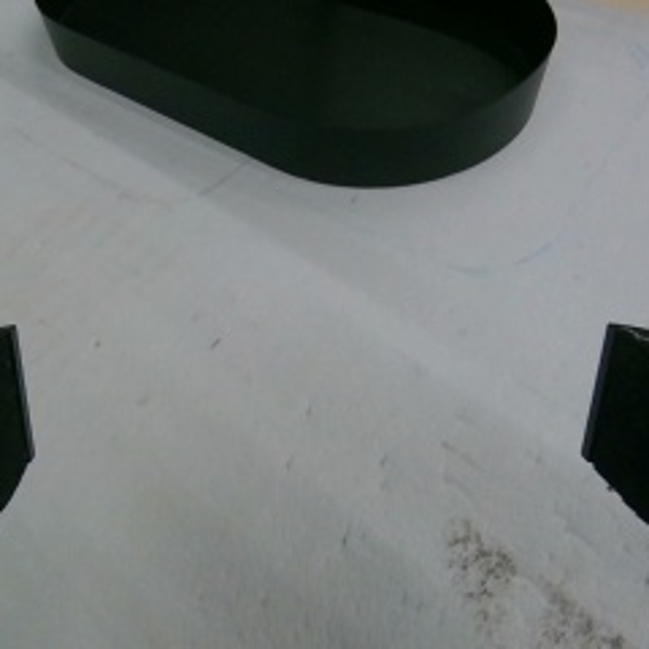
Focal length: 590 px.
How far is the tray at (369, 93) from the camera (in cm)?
28.2
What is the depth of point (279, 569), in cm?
16.4
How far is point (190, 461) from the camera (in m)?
0.186
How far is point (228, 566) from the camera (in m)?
0.166
